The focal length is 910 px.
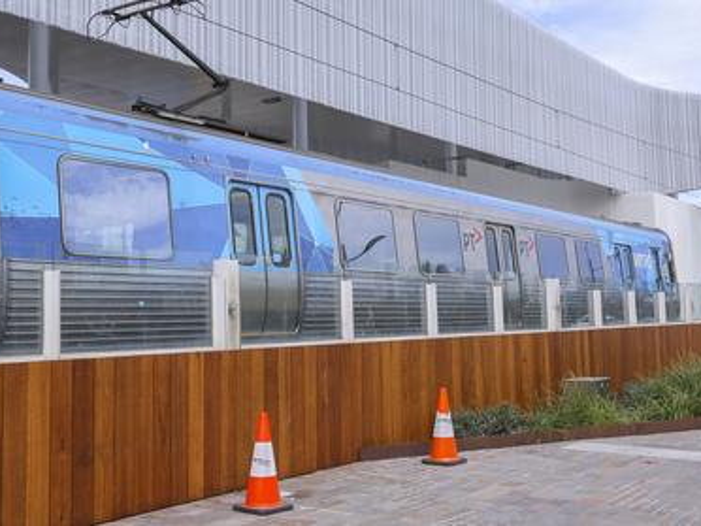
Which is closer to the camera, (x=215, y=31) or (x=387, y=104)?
(x=215, y=31)

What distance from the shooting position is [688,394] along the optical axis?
12.8m

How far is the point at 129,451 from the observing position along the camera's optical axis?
729cm

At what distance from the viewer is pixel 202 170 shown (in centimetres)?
959

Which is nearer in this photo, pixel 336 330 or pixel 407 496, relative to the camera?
pixel 407 496

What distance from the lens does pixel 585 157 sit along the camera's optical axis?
38.2 m

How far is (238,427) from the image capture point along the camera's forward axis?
8302 mm

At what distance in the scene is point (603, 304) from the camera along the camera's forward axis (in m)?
14.7

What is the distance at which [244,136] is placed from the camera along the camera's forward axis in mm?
10496

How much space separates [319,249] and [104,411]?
14.1 ft

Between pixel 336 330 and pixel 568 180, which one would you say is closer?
pixel 336 330

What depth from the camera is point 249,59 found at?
21.5 meters

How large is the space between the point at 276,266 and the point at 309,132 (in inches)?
765

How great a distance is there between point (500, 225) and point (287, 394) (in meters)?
7.41

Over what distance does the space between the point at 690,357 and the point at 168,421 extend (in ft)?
36.4

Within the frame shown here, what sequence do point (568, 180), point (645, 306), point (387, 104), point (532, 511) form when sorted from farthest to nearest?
point (568, 180), point (387, 104), point (645, 306), point (532, 511)

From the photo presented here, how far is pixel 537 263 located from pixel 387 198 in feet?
16.0

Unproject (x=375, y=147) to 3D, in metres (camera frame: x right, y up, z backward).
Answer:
(0.86, 3.92, -31.06)

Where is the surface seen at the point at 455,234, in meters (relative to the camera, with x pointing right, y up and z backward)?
(1.60, 0.43, -13.93)

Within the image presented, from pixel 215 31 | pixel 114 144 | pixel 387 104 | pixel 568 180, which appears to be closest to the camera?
pixel 114 144

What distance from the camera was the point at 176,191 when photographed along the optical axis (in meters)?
9.21

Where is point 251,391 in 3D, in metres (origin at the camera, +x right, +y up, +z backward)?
(-0.92, -1.19, -8.47)

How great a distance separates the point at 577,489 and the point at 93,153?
536cm
